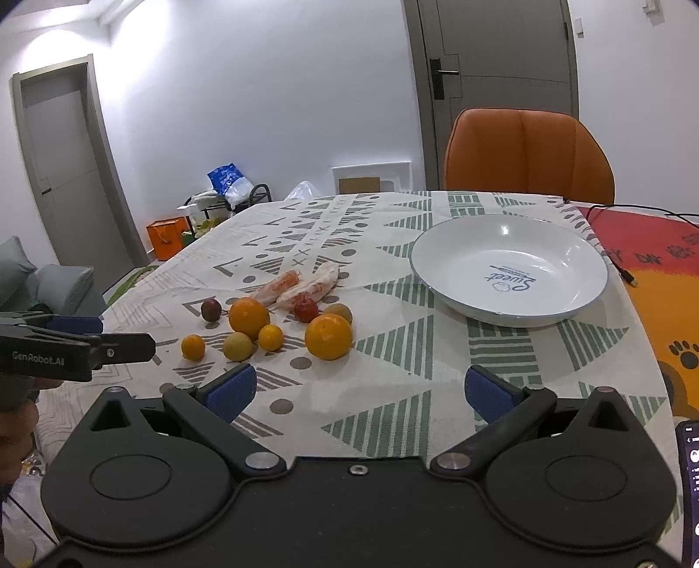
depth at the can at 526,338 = can't see any can
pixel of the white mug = no white mug in view
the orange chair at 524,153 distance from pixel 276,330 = 79cm
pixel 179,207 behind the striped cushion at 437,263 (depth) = no striped cushion in this image
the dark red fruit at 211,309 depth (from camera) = 34cm
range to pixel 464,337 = 27cm
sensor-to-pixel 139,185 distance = 226cm
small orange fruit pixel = 193,346
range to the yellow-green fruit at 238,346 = 28cm
